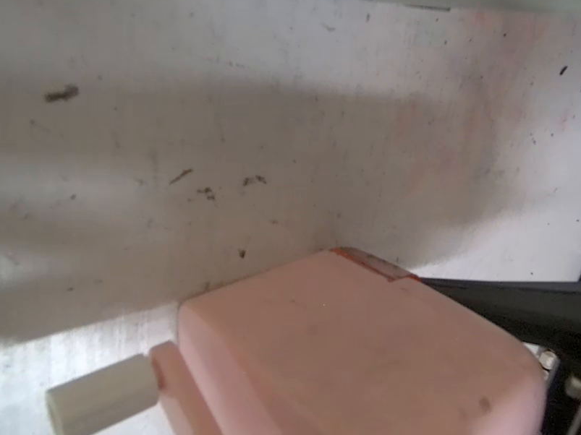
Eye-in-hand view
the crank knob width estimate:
1.2 cm
